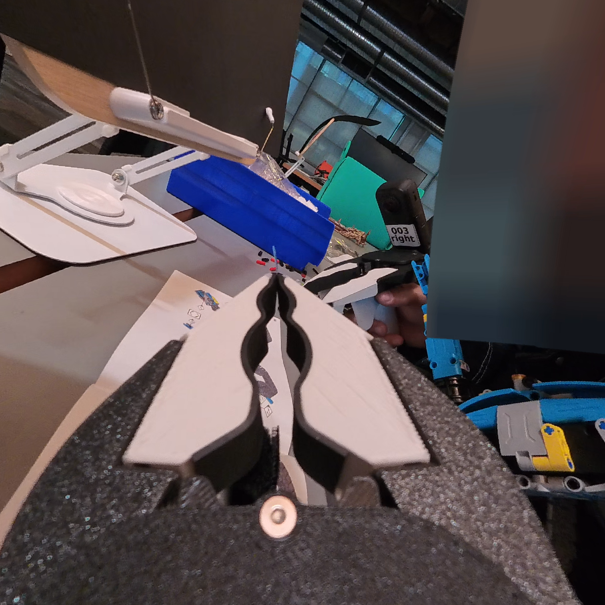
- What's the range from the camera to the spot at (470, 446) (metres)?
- approx. 0.07 m
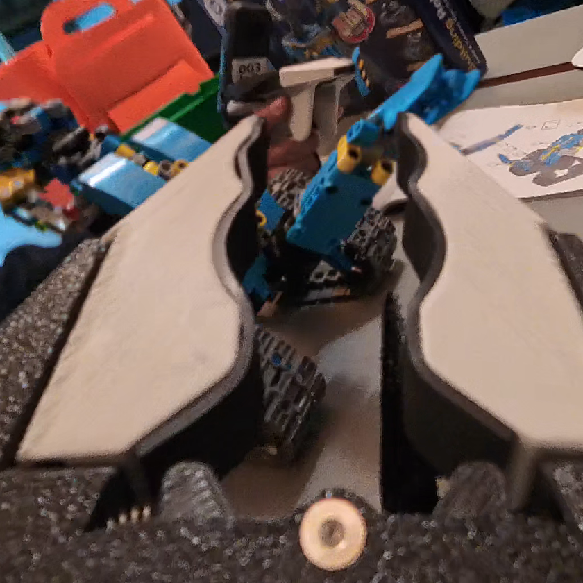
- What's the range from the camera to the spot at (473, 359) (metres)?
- approx. 0.07 m
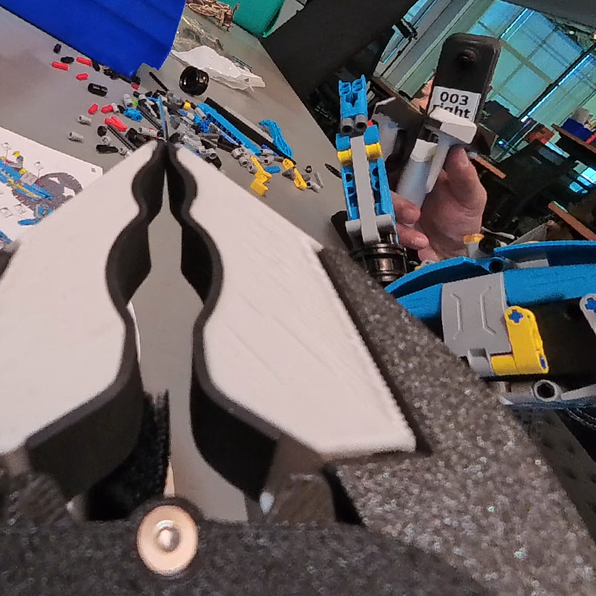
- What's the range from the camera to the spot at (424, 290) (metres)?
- approx. 0.26 m
